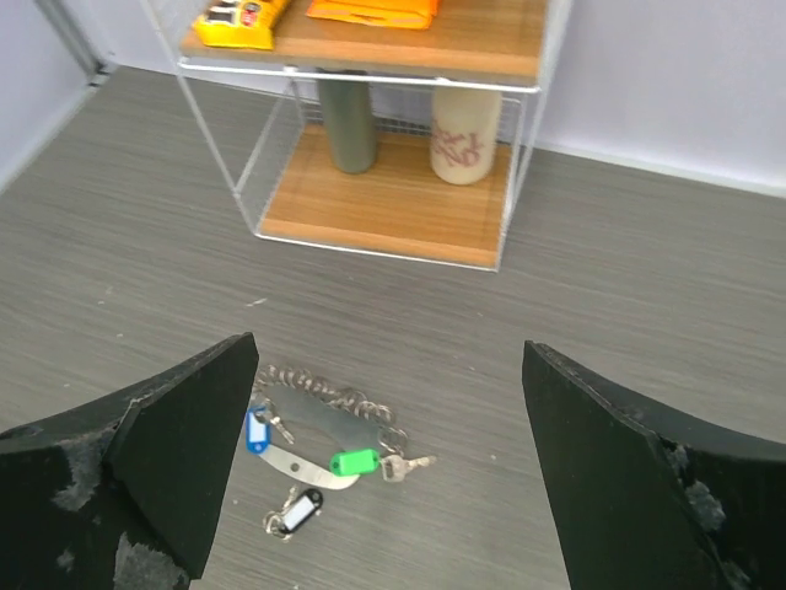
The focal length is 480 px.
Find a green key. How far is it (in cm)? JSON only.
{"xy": [353, 461], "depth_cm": 45.5}
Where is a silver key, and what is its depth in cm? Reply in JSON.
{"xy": [397, 466], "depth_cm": 45.6}
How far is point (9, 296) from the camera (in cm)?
57.6
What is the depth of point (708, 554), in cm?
6.6
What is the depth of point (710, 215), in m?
0.572
